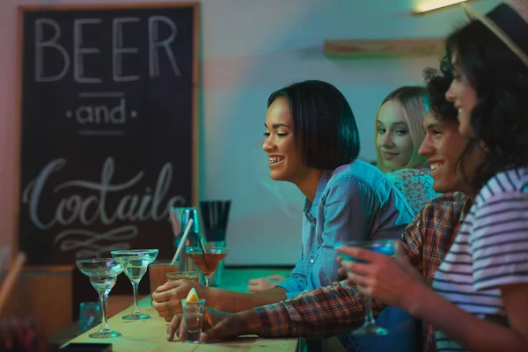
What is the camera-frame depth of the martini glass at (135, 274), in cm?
208.2
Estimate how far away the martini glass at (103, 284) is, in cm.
192.4
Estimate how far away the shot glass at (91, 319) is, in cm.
255.7
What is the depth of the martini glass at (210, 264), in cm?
245.3
